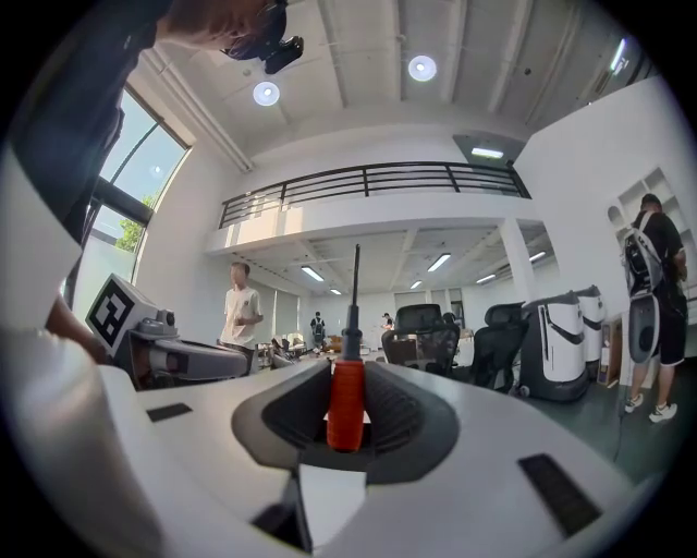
the spot at column 286, row 190 z-depth - 279 centimetres
the spot at column 272, row 323 or the spot at column 428, row 203 in front - the spot at column 428, row 203
the spot at column 428, row 159 or the spot at column 341, row 280 farther away - the spot at column 341, row 280
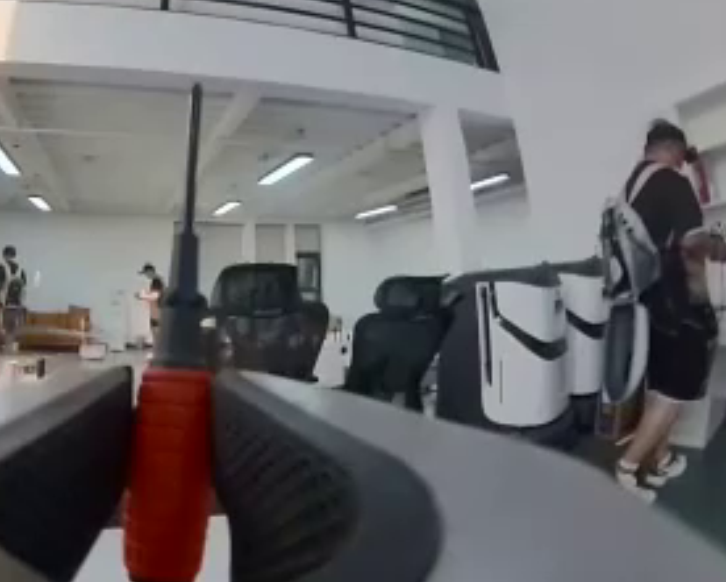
the spot at column 495, row 201 z-depth - 629 centimetres
the spot at column 330, row 148 or the spot at column 253, row 269 in front - the spot at column 253, row 269
the spot at column 106, row 35 or the spot at column 56, row 346 farther away - the spot at column 56, row 346
